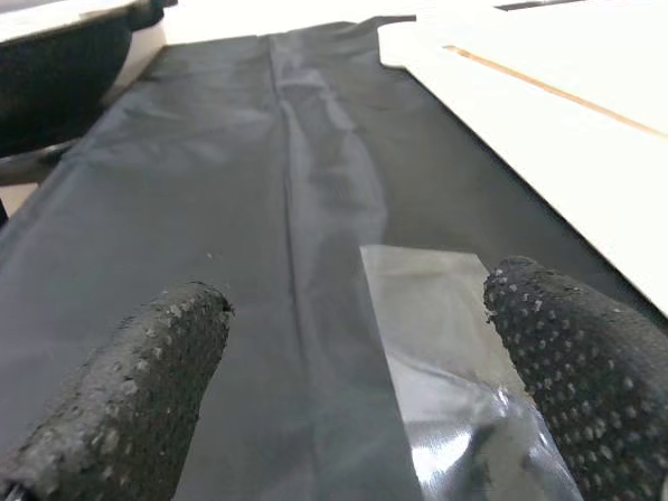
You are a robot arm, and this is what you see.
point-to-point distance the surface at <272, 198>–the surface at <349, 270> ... 8.8 centimeters
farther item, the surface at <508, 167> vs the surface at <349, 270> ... the surface at <508, 167>
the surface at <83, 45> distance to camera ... 43.3 centimeters
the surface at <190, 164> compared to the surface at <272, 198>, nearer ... the surface at <272, 198>
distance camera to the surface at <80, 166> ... 35.1 centimeters
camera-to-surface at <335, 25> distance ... 68.8 centimeters
